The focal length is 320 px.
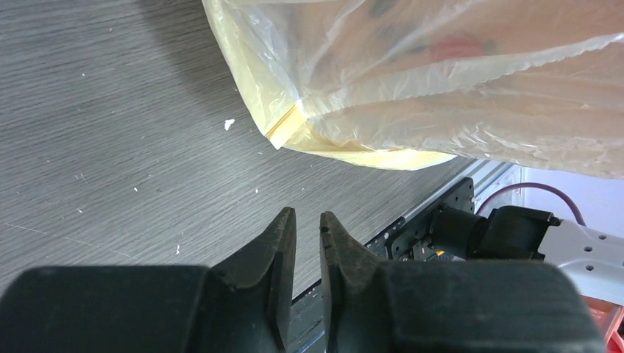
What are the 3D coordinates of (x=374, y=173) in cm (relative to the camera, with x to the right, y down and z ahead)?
(7.2, -0.5, 37.0)

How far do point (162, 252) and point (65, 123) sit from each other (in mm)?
109

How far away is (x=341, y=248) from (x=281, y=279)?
0.019 metres

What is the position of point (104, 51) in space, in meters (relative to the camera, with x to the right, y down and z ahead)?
(-0.129, -0.079, 0.197)

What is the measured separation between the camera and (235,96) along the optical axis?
9.93 inches

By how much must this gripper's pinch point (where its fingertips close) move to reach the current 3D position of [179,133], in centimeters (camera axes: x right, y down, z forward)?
(-9.5, -5.1, 8.3)

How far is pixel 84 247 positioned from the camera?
21.0cm

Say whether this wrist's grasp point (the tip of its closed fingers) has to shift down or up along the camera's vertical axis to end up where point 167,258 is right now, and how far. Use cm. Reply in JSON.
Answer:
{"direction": "down", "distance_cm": 4.4}

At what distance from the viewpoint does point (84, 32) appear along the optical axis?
0.189 meters

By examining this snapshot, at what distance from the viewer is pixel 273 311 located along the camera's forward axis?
7.2cm

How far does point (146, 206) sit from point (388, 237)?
0.287 m

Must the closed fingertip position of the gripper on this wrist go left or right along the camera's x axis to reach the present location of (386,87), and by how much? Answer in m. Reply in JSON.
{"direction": "right", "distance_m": 0.035}

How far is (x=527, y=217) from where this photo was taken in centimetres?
35.4

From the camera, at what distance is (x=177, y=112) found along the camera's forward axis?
229 mm

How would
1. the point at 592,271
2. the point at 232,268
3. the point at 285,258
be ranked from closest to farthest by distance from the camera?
the point at 232,268 → the point at 285,258 → the point at 592,271

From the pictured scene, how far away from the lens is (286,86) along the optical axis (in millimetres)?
180

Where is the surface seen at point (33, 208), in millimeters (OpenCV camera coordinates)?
(-168, 18, 190)

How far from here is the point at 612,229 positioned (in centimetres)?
56.0

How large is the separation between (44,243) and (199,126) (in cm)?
12.2

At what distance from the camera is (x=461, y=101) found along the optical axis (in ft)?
0.428

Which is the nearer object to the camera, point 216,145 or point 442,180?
point 216,145

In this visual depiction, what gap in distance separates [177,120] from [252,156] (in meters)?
0.067

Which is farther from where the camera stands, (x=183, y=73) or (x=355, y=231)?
(x=355, y=231)

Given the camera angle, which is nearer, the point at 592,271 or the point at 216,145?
the point at 216,145

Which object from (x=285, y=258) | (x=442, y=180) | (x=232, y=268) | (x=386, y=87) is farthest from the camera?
(x=442, y=180)

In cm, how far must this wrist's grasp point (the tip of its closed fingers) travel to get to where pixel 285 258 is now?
4.8

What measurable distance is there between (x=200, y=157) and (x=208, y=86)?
0.054 meters
